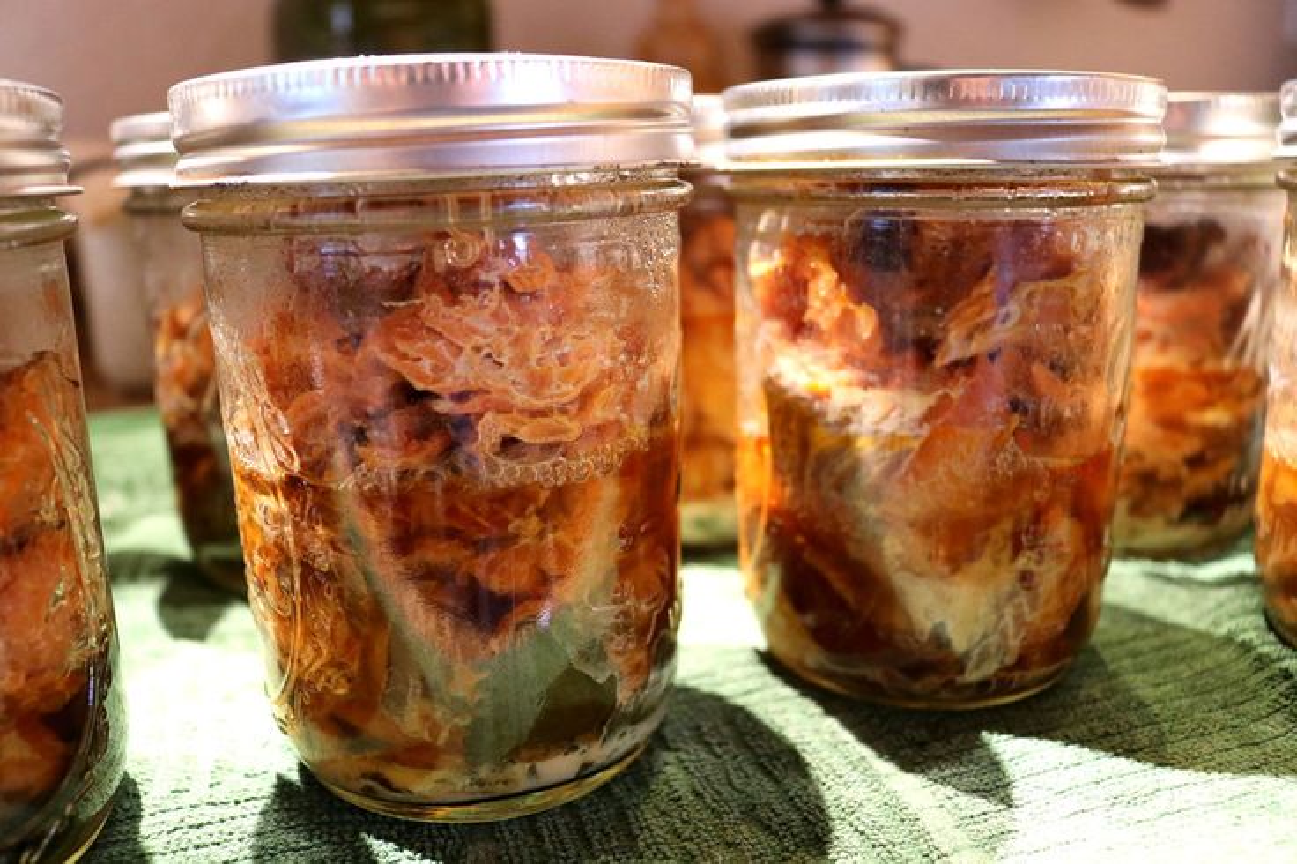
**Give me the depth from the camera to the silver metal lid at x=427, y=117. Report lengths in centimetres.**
30.2 centimetres

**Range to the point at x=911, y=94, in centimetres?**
33.8 centimetres

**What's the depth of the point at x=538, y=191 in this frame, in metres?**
0.315 metres

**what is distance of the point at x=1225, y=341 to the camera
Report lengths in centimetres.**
43.6 centimetres

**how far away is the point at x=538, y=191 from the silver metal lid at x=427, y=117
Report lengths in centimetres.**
2.5 centimetres

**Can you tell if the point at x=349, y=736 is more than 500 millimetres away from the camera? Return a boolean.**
False

